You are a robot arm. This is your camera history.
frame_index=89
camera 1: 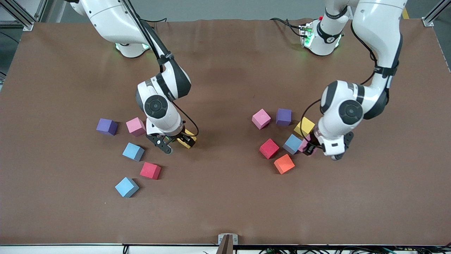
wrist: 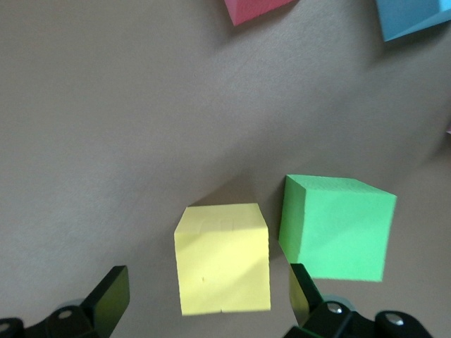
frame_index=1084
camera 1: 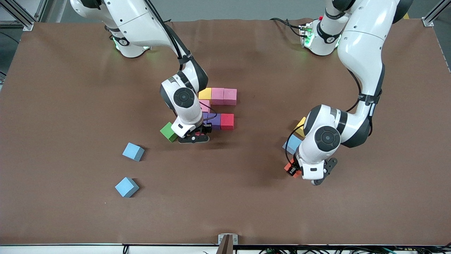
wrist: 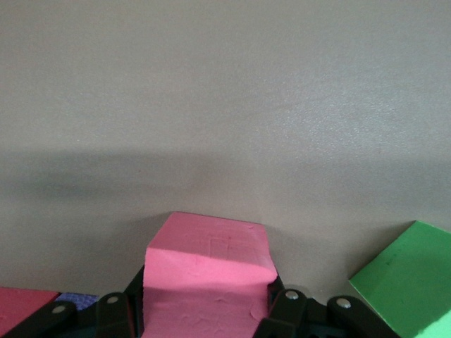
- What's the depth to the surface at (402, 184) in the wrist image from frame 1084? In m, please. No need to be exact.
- 0.18 m.
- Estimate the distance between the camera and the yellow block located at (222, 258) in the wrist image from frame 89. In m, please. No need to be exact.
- 0.18 m.
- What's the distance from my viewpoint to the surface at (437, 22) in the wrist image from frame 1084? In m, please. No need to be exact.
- 0.17 m.
